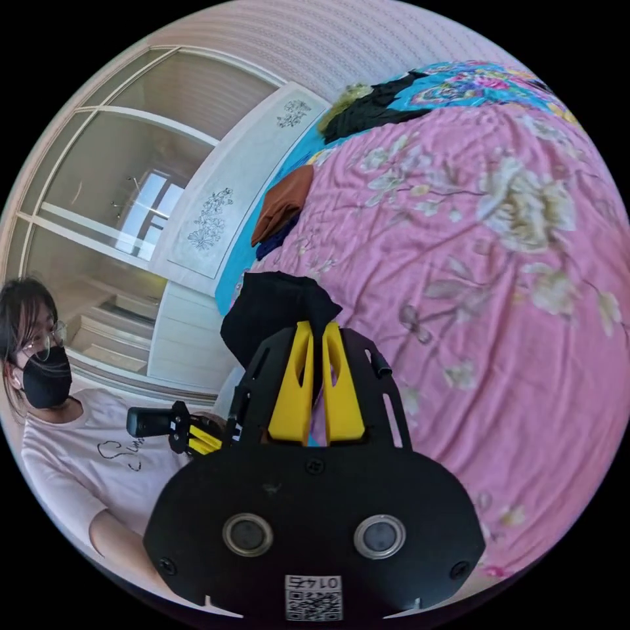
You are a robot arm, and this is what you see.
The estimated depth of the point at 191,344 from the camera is 50.8 inches.
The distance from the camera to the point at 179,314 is 45.9 inches.
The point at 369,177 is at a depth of 13.7 inches.
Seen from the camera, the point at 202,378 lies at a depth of 56.1 inches.
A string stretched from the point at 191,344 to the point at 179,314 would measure 10.7 inches.
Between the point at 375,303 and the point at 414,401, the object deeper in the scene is the point at 375,303.
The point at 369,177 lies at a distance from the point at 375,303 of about 12.9 inches.
